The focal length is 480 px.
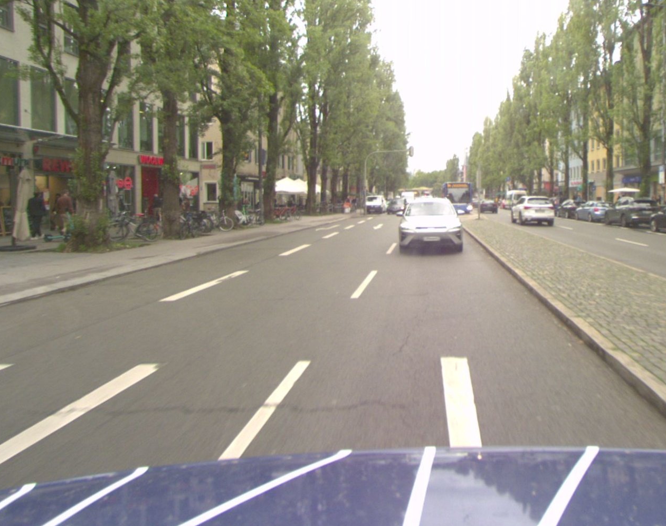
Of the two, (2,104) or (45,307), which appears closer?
(45,307)

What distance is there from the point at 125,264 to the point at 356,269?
6453 mm

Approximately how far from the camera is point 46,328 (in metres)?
7.74

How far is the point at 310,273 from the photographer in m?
11.5

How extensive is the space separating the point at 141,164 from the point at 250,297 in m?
24.7

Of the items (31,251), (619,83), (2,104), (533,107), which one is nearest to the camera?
(31,251)

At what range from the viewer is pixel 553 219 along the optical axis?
75.1 ft

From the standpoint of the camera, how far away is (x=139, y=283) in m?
11.6

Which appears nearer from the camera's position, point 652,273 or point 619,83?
point 652,273

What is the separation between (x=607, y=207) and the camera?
27.3 metres

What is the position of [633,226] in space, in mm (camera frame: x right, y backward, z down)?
(15732, -22418, -1761)

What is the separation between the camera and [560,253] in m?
11.4

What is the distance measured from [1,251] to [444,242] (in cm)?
1330

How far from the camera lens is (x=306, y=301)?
27.2 feet

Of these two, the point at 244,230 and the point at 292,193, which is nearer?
the point at 244,230

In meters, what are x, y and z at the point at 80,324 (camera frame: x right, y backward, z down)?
(-3.41, -7.87, 0.80)

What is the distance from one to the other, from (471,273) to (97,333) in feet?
21.2

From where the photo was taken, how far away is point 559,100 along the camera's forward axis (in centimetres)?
4396

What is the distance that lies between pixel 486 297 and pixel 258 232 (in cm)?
1825

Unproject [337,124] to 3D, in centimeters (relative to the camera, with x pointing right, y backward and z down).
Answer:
(76, -4078, -1180)

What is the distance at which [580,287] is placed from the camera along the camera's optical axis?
7.18 m

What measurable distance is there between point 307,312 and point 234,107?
58.1 feet

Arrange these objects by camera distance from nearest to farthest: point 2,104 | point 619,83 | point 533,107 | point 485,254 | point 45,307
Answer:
1. point 45,307
2. point 485,254
3. point 2,104
4. point 619,83
5. point 533,107
